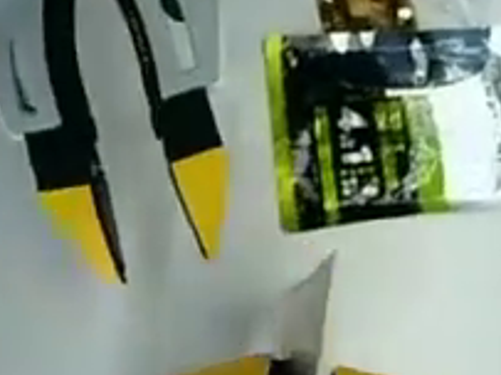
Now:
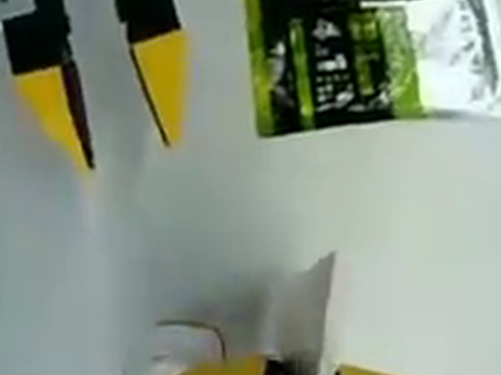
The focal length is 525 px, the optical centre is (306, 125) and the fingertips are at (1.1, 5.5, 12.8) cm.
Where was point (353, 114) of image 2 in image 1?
[378, 208]
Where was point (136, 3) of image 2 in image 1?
[173, 118]
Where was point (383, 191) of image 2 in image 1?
[408, 280]
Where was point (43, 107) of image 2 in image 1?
[71, 222]
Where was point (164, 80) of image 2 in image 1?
[204, 200]
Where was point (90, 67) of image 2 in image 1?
[118, 176]
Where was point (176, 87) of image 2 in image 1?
[217, 208]
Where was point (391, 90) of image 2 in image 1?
[415, 181]
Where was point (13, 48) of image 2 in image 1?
[37, 163]
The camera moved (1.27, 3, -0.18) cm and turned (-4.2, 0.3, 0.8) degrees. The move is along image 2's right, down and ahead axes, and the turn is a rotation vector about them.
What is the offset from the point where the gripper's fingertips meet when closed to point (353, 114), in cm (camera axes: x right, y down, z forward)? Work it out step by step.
Match in image 1: (378, 208)
Lens distortion: small
Without the rotation = (378, 208) rotated by (4.2, -0.3, -0.8) degrees = (375, 168)
Disparity in y = 168 - 114 = 54 px
Pixels from centre = 168 - 125 = 43 px
Depth = (focal length × move down - pixels from centre × move ahead) / disparity = (525 × 3 - 43 × (-0.18)) / 54 = (1575 - (-7.74)) / 54 = 1582.74 / 54 = 29.3 cm
Right of the camera = (x - centre x) × depth / focal length = (353 - 306) × 29.3 / 525 = 2.6 cm
Down from the camera = (y - centre y) × depth / focal length = (114 - 125) × 29.3 / 525 = -0.6 cm
From the fingertips = (right, down, depth) - fingertips = (2.6, -0.6, 29.3) - (1.1, 5.5, 12.8) = (1.5, -6.1, 16.5) cm
Between the fingers? no
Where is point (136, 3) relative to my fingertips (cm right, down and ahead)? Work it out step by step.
Match in image 1: (173, 118)
Lens distortion: too large to triangulate
Depth by eye ≈ 18.5 cm
Right of the camera ≈ -6.3 cm
Down from the camera ≈ -4.6 cm
From the fingertips = (right, down, depth) - fingertips = (-6.3, -4.6, 18.5) - (1.1, 5.5, 12.8) = (-7.4, -10.1, 5.7) cm
Between the fingers? no
